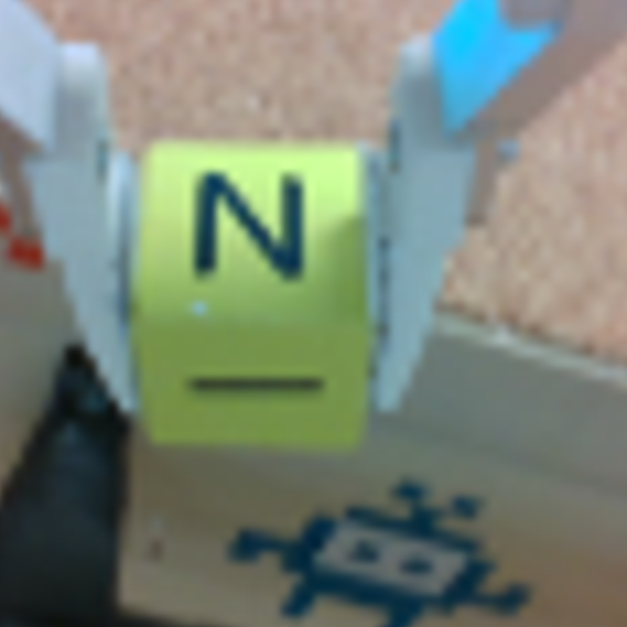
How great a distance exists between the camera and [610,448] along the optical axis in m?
0.29

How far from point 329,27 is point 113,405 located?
121 millimetres

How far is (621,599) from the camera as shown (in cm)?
34.2

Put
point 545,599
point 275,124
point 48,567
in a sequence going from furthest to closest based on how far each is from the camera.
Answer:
point 545,599 > point 275,124 > point 48,567

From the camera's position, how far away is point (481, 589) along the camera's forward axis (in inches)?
13.48

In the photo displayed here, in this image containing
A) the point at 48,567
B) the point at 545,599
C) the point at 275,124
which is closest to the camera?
the point at 48,567

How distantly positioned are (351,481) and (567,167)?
10.3cm

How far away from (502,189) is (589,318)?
4.3cm

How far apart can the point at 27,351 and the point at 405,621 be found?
0.16m

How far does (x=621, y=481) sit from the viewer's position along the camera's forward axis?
298 mm

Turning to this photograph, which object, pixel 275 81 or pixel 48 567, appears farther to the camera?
pixel 275 81

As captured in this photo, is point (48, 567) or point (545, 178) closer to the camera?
point (48, 567)

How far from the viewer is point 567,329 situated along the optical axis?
10.42 inches

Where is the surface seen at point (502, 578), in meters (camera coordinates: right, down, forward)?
(0.056, 0.079, 0.338)

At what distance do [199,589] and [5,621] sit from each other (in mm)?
109

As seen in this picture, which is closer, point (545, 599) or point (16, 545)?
point (16, 545)

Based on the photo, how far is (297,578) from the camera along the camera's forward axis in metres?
0.34

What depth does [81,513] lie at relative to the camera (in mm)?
260

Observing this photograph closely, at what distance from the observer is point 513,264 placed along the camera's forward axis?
0.27 meters

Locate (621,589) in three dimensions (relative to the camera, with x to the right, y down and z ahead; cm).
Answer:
(9.1, 8.2, 33.8)

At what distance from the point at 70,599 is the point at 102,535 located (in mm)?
16

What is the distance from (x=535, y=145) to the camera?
12.22 inches

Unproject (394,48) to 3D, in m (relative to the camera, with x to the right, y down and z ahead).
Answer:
(0.022, -0.073, 0.318)
